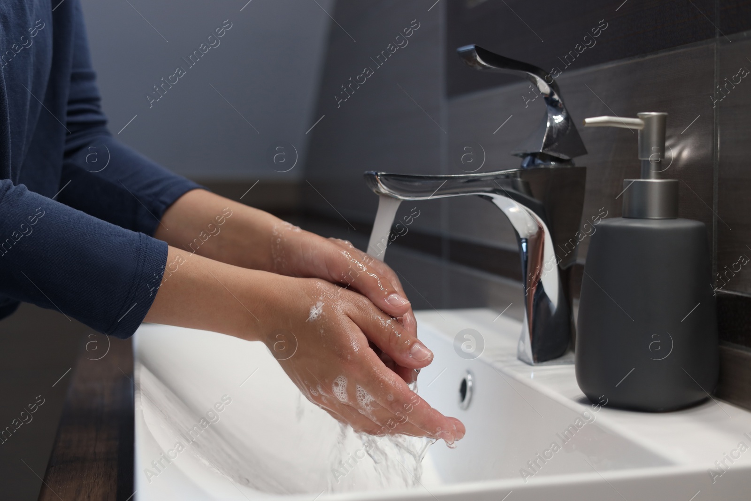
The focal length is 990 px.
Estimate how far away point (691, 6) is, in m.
0.567
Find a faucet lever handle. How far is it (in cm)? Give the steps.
Location: (554, 120)
Edges: (476, 45), (572, 164)
Size in pixels = sqrt((572 - 476)^2 + (164 - 45)^2) = 153 px
Actual size: about 9.5 cm
Depth = focal length * actual size / size in pixels = 990 * 9.5 / 153 = 61.5 cm
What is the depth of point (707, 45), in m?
0.558
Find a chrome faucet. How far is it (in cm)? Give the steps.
Location: (525, 207)
Edges: (489, 52), (559, 356)
Size in pixels = sqrt((559 - 489)^2 + (356 - 52)^2) = 312 px
Actual size: about 19.8 cm
Depth = focal length * actual size / size in pixels = 990 * 19.8 / 312 = 62.8 cm
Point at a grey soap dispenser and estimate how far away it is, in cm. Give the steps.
Location: (647, 293)
Edges: (645, 112), (649, 410)
Size in pixels = sqrt((649 - 645)^2 + (410 - 112)^2) = 298 px
Actual size: about 16.1 cm
Depth = focal length * actual size / size in pixels = 990 * 16.1 / 298 = 53.5 cm
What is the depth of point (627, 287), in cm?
53.4
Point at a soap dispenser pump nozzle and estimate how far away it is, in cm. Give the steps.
Location: (651, 158)
Edges: (634, 118), (659, 219)
Size in pixels = sqrt((659 - 634)^2 + (219 - 118)^2) = 104 px
Actual size: about 5.7 cm
Depth = focal length * actual size / size in pixels = 990 * 5.7 / 104 = 54.3 cm
